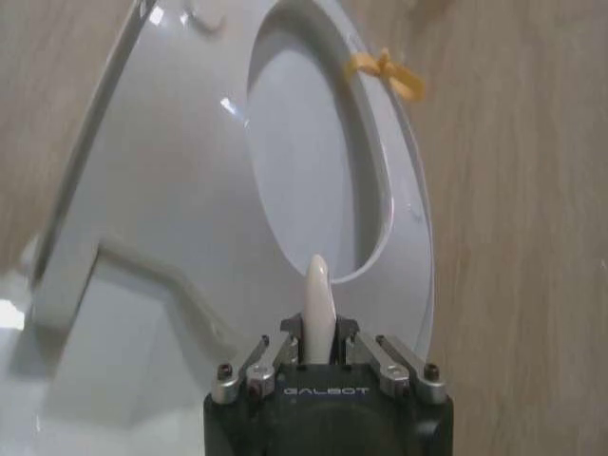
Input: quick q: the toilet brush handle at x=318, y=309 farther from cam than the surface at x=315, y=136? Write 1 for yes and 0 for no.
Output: 0
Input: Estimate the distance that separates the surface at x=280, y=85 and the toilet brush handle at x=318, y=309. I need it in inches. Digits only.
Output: 9.9
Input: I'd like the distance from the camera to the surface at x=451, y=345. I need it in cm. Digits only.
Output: 60.0
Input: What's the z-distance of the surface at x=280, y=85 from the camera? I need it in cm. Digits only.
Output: 36.5
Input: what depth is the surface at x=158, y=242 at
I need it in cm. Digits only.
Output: 22.4
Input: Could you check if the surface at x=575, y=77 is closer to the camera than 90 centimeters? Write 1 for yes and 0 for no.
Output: 1
